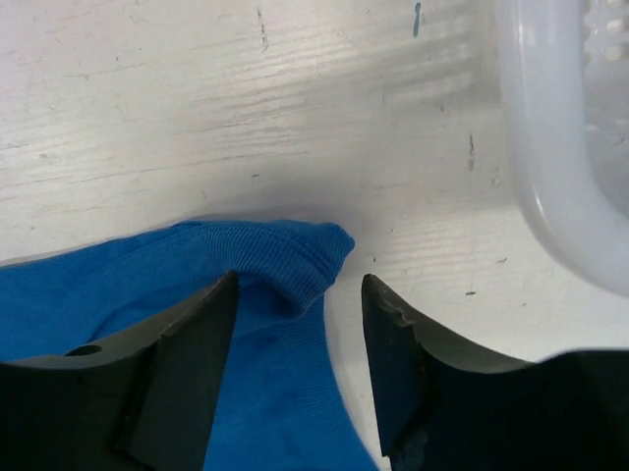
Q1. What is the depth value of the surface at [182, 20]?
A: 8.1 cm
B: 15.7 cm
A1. B

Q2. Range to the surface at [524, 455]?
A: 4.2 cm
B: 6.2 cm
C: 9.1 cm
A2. A

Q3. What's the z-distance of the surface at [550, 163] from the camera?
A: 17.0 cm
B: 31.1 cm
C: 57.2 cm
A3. A

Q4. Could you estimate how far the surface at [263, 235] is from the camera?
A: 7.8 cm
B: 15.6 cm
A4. B

